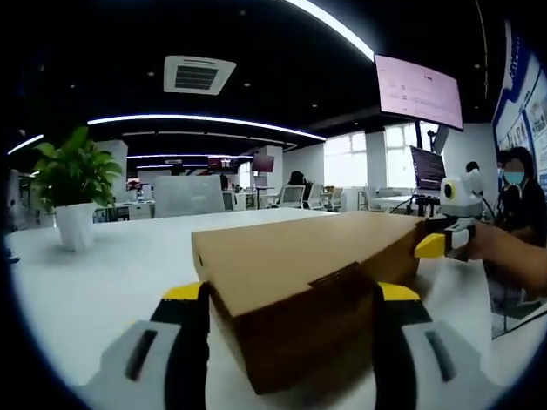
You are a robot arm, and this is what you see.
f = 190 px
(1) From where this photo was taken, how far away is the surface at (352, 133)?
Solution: approx. 502.7 cm
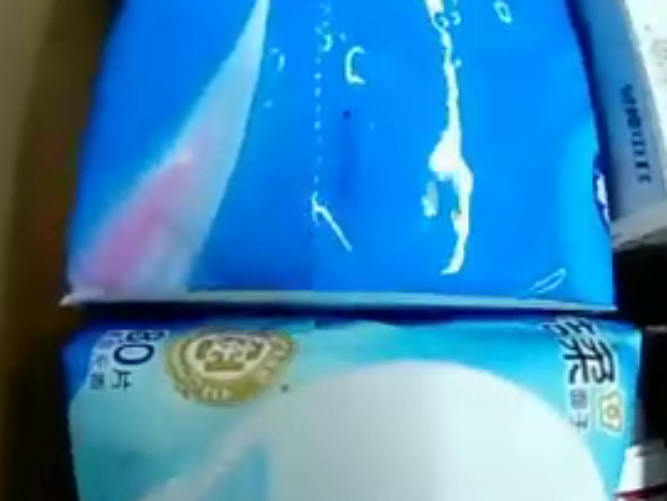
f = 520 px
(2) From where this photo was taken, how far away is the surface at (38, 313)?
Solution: approx. 9.3 cm
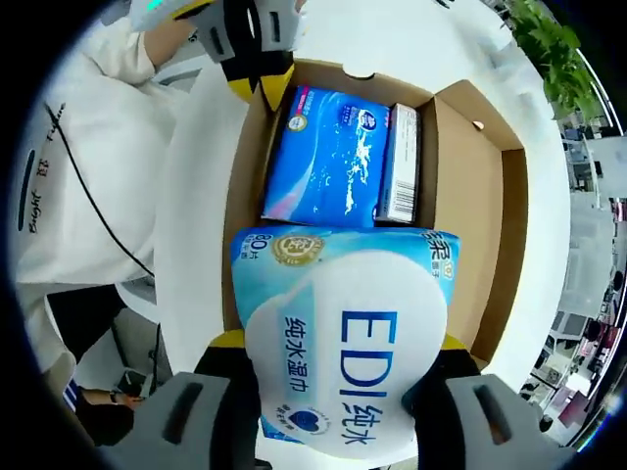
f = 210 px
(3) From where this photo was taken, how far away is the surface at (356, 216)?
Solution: approx. 17.3 cm
